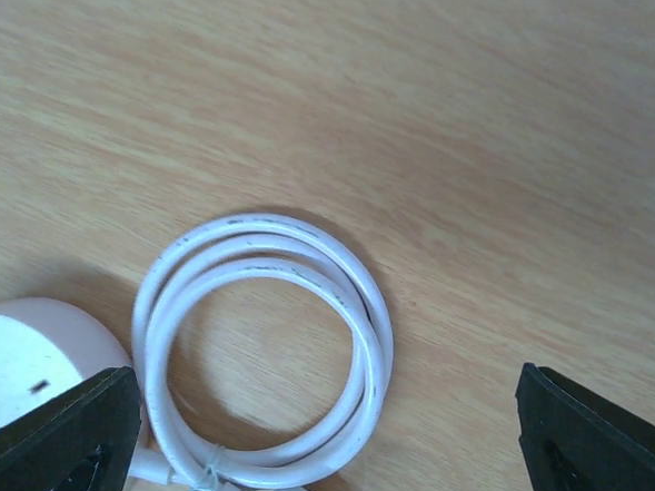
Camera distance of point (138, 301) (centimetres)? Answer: 17.7 centimetres
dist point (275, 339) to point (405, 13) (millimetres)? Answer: 135 millimetres
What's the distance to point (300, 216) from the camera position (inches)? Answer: 6.8 inches
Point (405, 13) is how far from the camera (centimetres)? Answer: 16.3 centimetres
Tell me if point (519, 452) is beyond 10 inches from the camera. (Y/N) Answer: N
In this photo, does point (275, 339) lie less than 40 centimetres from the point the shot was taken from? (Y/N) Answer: Y
